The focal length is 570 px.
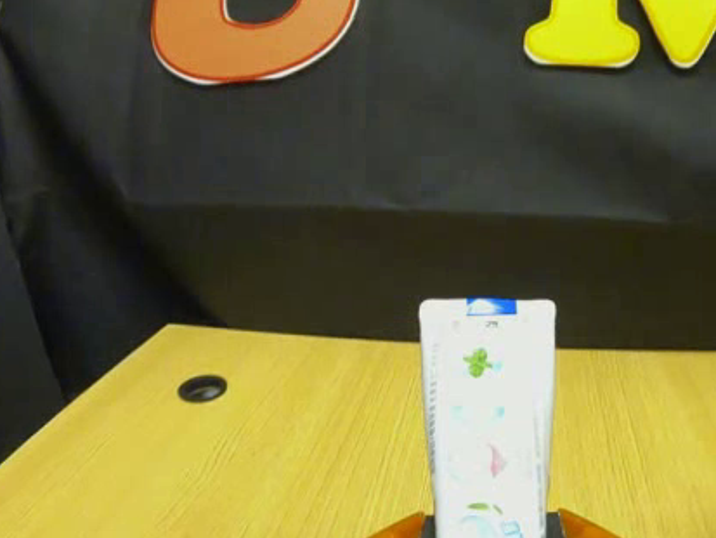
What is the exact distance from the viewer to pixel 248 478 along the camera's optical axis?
371mm

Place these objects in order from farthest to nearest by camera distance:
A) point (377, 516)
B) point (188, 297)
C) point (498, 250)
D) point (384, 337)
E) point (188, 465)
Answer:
1. point (188, 297)
2. point (384, 337)
3. point (498, 250)
4. point (188, 465)
5. point (377, 516)

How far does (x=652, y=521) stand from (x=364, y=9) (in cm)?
58.3

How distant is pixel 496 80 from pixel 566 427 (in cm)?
37.3

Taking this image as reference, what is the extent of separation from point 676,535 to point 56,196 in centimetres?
75.6

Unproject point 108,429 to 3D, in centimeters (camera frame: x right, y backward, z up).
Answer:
(-23.0, -43.4, -15.2)

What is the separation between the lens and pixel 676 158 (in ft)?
1.476

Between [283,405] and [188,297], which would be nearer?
[283,405]

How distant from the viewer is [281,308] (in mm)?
595

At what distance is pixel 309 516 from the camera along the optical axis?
1.084 ft

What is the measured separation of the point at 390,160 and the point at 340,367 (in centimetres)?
23.6

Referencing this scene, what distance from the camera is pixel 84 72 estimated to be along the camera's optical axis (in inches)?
22.66

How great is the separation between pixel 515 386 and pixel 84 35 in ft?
2.248

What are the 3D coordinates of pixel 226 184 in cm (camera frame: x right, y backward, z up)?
(-14.9, -59.1, 10.3)

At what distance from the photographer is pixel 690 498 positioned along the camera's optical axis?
0.950 ft

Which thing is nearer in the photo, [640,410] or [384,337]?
[640,410]

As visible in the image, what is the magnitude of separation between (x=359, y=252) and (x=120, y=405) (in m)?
0.289

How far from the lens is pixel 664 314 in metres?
0.477

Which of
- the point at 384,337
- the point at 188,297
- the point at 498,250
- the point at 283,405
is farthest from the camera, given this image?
the point at 188,297

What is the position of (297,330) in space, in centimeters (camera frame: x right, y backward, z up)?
(-6.8, -59.9, -7.5)

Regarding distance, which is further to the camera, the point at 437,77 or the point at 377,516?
the point at 437,77

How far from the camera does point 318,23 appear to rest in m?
0.539

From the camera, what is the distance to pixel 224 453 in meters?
0.401
